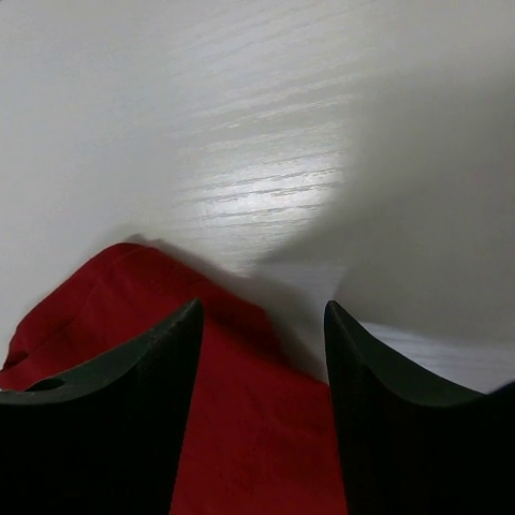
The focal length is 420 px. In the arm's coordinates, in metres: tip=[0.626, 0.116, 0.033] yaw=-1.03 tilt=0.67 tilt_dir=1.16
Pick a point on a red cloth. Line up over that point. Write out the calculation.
Red cloth: at (259, 455)
Spot straight below the gripper: (276, 295)
Gap right in the image ≈ -0.006 m
Gap up in the image ≈ -0.076 m
Image right, in the arm's axes = (cos(yaw), sin(yaw)) = (cos(-1.03), sin(-1.03)) = (0.515, -0.857)
Image up, in the arm's axes = (-sin(yaw), cos(yaw)) = (0.857, 0.515)
Move = gap right * image right + gap up * image up = -0.006 * (0.515, -0.857) + (-0.076) * (0.857, 0.515) = (-0.068, -0.034) m
Target = tip + move = (0.626, 0.116) + (-0.068, -0.034) = (0.558, 0.082) m
Distance to move = sqrt((-0.068)^2 + (-0.034)^2) = 0.076 m
Lined up before the move (within 0.02 m)? 0.076 >= 0.02, so no
